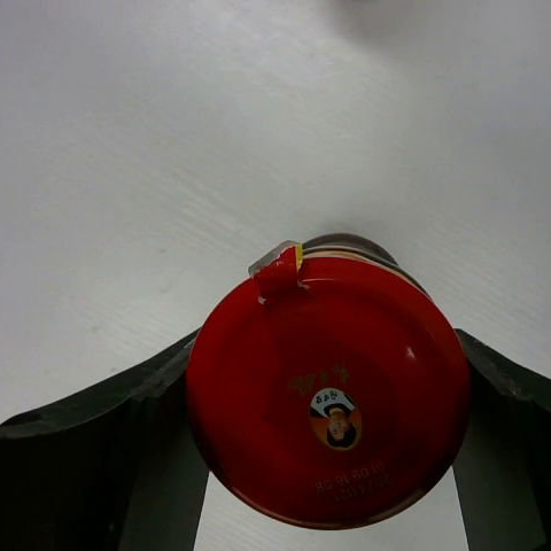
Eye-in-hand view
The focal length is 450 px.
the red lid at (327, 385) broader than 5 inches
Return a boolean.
false

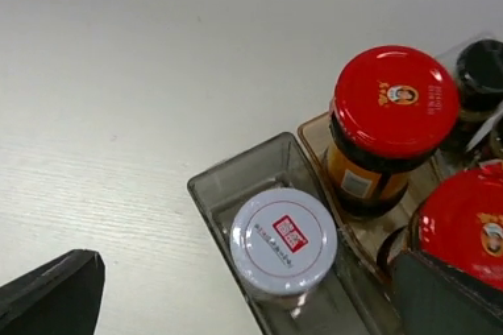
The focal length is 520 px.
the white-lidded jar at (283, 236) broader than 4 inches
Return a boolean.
false

